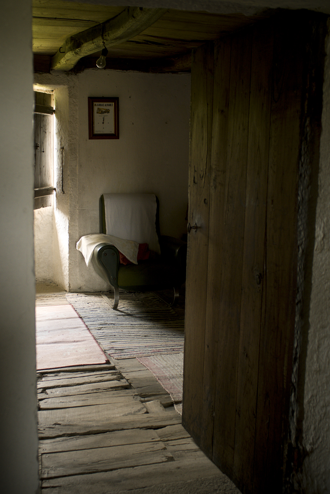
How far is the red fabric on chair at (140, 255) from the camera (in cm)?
428.9
